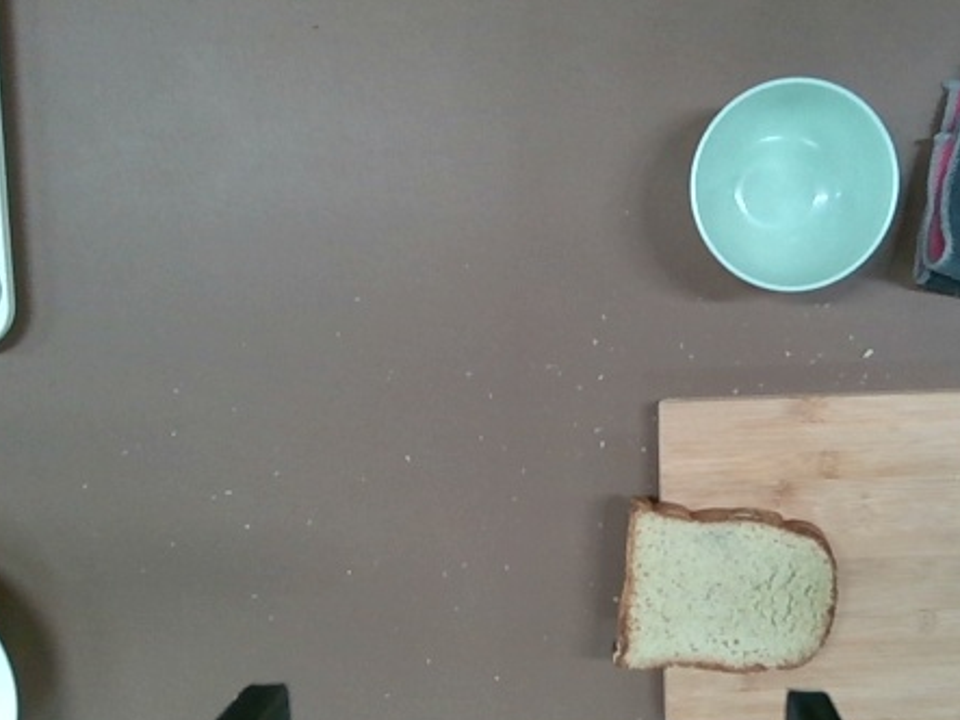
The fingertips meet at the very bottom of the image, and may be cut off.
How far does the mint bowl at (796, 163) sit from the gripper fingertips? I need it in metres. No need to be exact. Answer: 0.43m
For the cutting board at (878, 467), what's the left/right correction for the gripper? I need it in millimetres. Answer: right 197mm
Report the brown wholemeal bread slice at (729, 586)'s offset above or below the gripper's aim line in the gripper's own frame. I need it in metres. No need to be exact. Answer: down 0.10m
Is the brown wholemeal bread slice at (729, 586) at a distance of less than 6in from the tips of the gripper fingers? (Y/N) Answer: N
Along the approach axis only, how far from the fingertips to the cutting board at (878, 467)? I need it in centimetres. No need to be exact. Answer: 39cm
